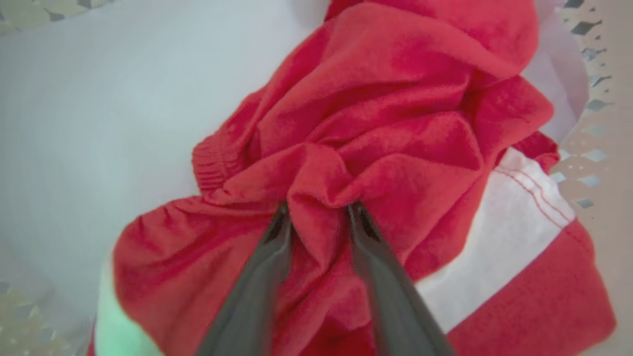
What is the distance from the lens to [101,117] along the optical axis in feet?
0.380

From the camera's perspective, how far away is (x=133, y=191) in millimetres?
124

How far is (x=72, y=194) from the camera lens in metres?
0.115

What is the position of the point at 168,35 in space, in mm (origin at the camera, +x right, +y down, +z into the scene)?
(-77, -80, 121)

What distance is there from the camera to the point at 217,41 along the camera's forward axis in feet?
0.423

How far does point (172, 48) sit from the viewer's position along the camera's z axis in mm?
123

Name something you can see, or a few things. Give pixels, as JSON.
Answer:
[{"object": "white panel", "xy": [505, 231]}, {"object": "brown rim band", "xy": [588, 128]}]

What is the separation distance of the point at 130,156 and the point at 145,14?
7.3 centimetres

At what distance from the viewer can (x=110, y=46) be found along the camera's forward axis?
0.371ft

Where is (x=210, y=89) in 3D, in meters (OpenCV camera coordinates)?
(-0.058, -0.054, 0.130)

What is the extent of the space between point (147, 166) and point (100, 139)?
2.5cm

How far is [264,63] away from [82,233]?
0.131 m

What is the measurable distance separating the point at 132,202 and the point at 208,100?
67 millimetres

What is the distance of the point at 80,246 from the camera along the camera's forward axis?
4.65 inches

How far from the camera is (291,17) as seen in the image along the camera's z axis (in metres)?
0.137
